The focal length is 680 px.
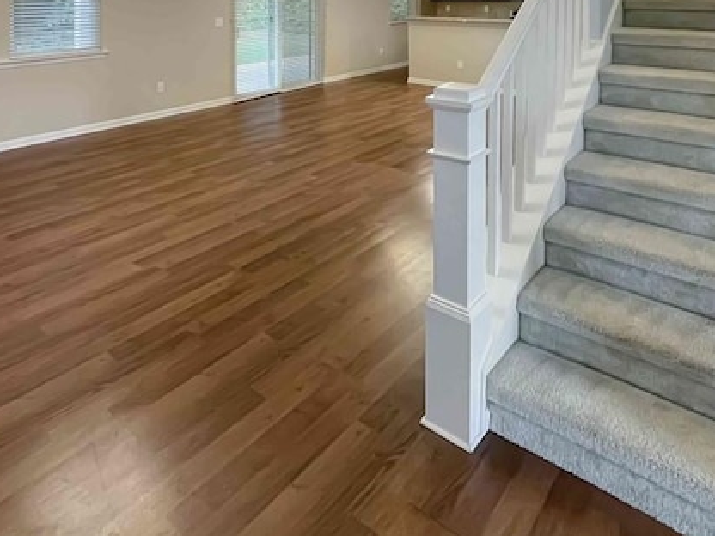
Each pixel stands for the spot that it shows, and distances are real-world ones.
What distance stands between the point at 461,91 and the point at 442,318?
710 mm

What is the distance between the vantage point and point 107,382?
260 cm

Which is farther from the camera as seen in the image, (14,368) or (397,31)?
(397,31)

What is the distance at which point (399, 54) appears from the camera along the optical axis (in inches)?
504

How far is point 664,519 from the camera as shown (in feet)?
6.45

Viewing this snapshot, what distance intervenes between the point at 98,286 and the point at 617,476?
8.38 ft

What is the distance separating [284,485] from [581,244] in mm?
1335

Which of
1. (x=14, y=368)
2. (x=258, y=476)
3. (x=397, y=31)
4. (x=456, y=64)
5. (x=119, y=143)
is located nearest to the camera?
(x=258, y=476)

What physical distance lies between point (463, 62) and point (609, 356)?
8.57 m

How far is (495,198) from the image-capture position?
7.55 feet

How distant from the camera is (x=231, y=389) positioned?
2.58 meters

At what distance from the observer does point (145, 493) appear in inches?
79.4

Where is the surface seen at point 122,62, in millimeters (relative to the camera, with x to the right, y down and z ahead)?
(-2589, -2267, 7333)

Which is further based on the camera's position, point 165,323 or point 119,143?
point 119,143

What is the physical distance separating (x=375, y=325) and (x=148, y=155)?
390 cm

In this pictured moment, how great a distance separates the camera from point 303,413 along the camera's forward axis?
8.01 ft

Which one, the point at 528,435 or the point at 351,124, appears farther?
the point at 351,124

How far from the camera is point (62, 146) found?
648cm

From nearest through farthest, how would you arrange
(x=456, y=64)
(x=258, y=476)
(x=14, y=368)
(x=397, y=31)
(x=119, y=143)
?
1. (x=258, y=476)
2. (x=14, y=368)
3. (x=119, y=143)
4. (x=456, y=64)
5. (x=397, y=31)

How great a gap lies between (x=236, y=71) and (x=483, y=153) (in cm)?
761

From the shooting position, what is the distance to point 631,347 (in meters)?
2.19

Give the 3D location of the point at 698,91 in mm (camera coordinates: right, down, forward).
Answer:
(1343, -698, 2802)

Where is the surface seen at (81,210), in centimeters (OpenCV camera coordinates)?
(-192, -40, 463)
